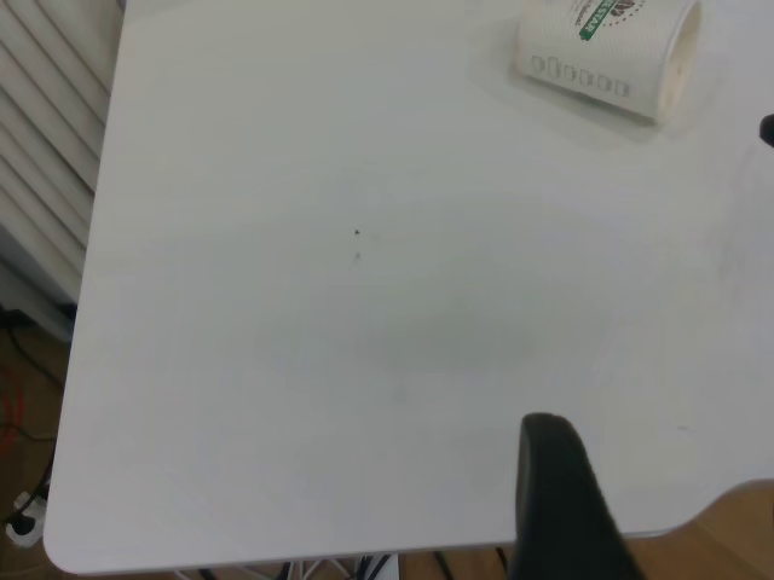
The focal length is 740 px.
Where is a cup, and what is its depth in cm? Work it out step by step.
Location: (611, 47)
Edges: (515, 62), (689, 62)
Size in pixels = 689 − 515 = 174 px
Physical size ≈ 13.4 cm
Depth = focal length × physical size / size in pixels = 740 × 13.4 / 174 = 57.0 cm
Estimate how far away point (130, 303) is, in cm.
55.6
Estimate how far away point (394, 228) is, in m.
0.556
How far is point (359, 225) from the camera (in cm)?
56.1
